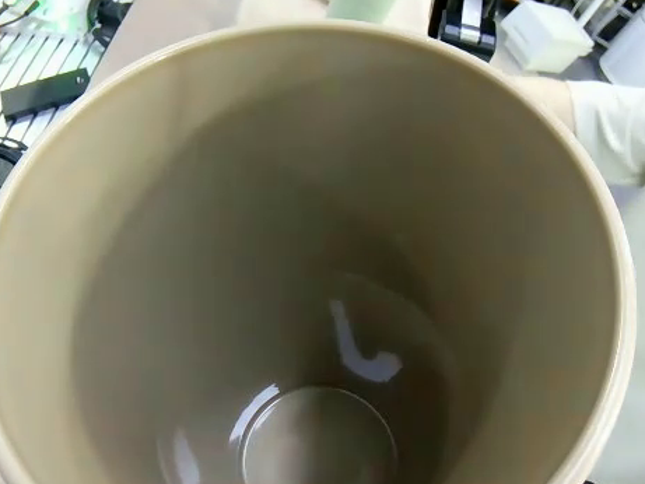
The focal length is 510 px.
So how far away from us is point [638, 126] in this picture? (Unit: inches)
17.7 inches.
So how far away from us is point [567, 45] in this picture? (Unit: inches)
88.9 inches.
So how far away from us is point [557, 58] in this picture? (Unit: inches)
92.8 inches.
